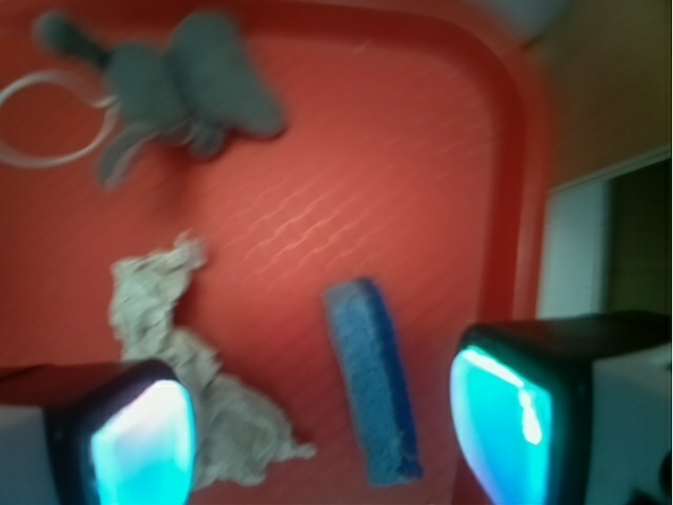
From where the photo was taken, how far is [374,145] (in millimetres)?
149

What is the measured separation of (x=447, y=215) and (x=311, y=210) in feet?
0.19

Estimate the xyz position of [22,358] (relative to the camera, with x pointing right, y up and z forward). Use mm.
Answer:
(-136, -46, 147)

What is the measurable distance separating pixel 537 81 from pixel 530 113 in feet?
0.05

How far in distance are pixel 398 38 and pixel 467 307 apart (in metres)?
0.12

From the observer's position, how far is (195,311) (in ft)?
0.48

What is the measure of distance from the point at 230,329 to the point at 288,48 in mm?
126

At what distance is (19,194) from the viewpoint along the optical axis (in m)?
0.15

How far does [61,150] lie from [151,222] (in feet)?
0.19

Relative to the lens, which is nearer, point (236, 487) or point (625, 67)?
point (625, 67)

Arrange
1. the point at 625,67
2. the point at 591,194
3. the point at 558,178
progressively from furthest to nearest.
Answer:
the point at 591,194 → the point at 558,178 → the point at 625,67

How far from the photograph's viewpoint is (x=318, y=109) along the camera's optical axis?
0.15 meters

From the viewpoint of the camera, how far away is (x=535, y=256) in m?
0.13

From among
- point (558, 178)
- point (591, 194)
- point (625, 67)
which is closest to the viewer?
point (625, 67)

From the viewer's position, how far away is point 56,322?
0.15m

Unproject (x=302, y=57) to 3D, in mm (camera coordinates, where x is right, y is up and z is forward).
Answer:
(-8, 89, 151)

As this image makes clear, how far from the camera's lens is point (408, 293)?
0.477 ft

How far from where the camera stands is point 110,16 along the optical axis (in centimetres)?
15.1

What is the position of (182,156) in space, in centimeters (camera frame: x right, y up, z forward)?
(-6.0, 4.4, 15.0)

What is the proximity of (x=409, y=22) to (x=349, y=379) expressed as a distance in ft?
0.48

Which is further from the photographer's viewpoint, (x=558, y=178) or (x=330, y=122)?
(x=330, y=122)

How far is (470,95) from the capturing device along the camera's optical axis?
149 millimetres
